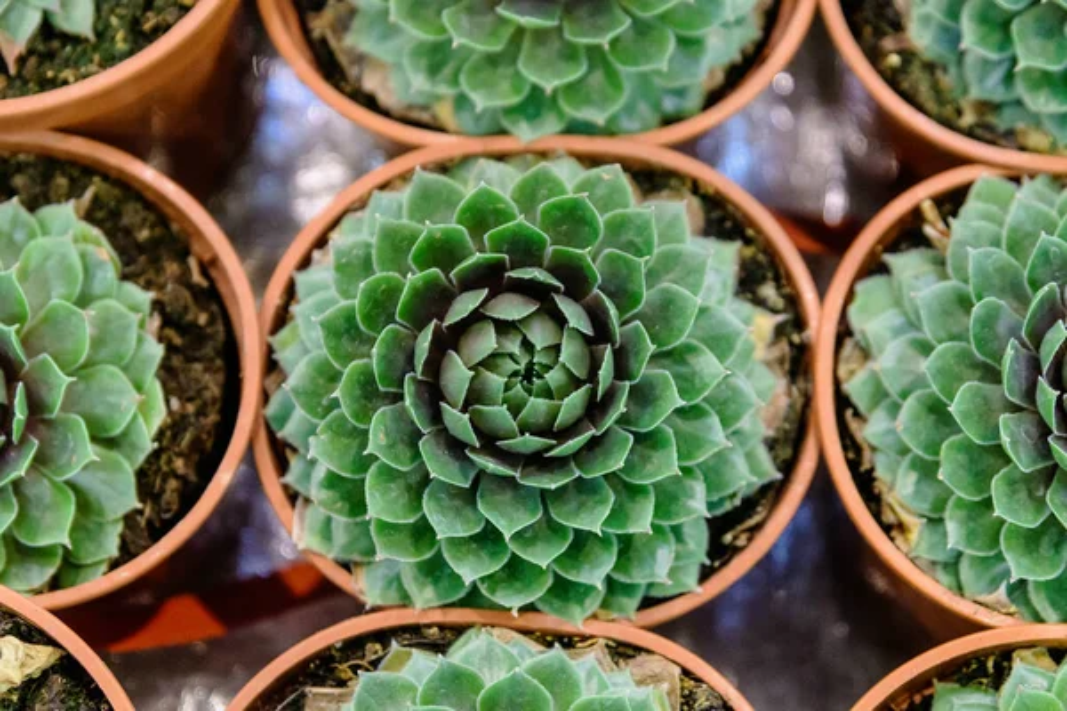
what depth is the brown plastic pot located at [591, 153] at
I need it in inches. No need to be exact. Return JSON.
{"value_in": 12}
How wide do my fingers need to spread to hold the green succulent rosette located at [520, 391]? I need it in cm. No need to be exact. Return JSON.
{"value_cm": 9}
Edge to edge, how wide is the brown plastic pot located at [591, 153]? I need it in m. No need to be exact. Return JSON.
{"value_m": 0.11}
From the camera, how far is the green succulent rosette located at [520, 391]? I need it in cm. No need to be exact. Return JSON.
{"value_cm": 27}
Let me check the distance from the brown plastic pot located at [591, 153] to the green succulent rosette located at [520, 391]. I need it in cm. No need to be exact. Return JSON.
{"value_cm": 6}
